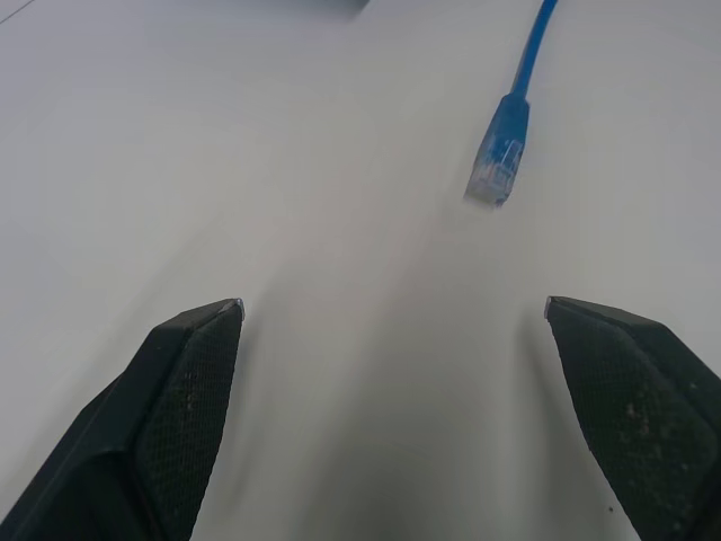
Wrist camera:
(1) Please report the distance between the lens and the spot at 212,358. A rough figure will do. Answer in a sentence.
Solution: The range from the camera to the spot at 212,358 is 0.08 m.
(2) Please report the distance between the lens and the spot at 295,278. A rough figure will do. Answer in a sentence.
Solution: The range from the camera to the spot at 295,278 is 0.13 m.
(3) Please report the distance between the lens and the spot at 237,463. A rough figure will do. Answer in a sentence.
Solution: The range from the camera to the spot at 237,463 is 0.11 m.
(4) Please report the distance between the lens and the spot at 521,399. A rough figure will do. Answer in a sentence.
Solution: The range from the camera to the spot at 521,399 is 0.11 m.
